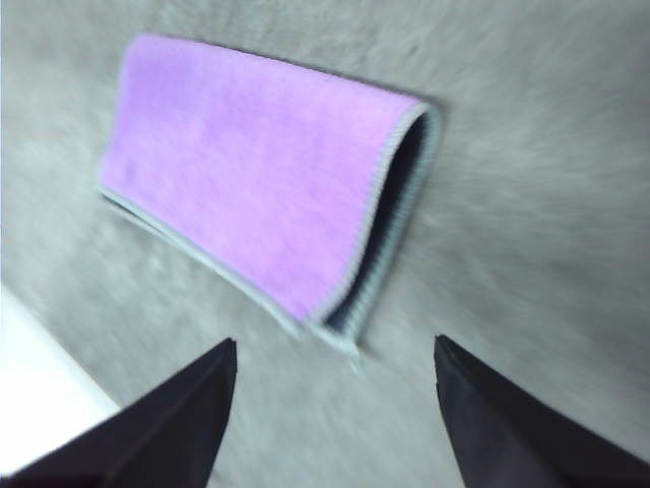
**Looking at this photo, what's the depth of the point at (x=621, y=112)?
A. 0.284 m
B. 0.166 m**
B. 0.166 m

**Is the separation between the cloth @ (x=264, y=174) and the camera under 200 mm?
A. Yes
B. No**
B. No

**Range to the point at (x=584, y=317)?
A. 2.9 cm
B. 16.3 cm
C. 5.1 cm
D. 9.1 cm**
B. 16.3 cm

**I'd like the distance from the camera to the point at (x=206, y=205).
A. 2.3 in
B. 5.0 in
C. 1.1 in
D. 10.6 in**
D. 10.6 in

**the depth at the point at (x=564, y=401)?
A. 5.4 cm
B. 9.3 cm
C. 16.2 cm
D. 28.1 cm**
C. 16.2 cm

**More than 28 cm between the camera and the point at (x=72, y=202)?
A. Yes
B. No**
A. Yes

